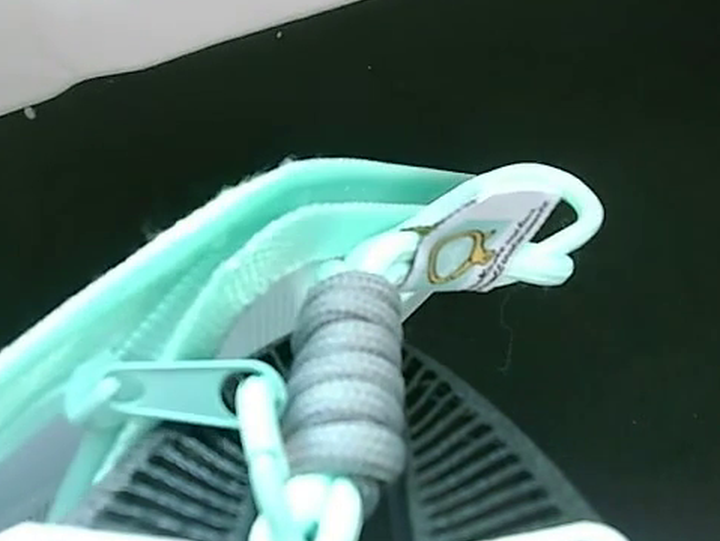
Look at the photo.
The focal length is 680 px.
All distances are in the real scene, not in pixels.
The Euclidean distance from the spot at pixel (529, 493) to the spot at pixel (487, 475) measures 0.6cm.
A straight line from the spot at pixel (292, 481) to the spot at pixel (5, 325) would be 38.7cm long.
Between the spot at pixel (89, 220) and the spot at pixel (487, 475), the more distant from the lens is the spot at pixel (89, 220).
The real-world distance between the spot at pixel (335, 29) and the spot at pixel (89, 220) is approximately 18.8cm.
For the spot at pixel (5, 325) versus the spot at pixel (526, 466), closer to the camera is the spot at pixel (526, 466).
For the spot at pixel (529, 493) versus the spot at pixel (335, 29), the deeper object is the spot at pixel (335, 29).
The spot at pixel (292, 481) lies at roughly 9.7cm from the camera.
